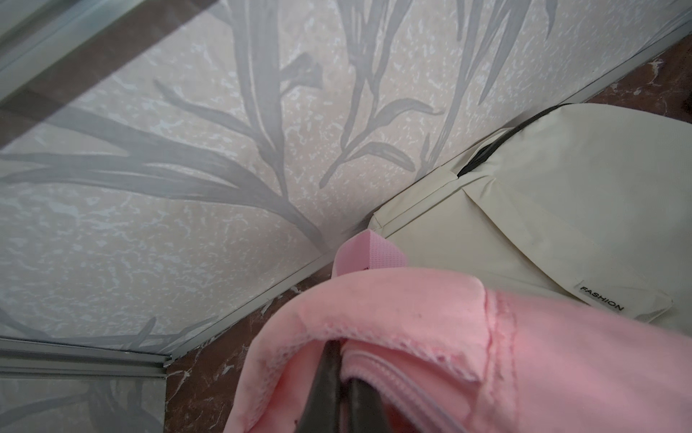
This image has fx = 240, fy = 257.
The 3D distance between pixel <89, 64> and pixel <213, 326> comes to 16.2 in.
The 3D distance between pixel <174, 61> and pixel <180, 282> comes to 11.8 in.
The 3D distance between pixel <148, 334> and pixel <590, 34> comes to 34.0 in.
Measured from the camera, pixel <238, 156> sits behind pixel <174, 61> by 3.0 in.
The distance between the camera and pixel <180, 282> comes out to 14.8 in.
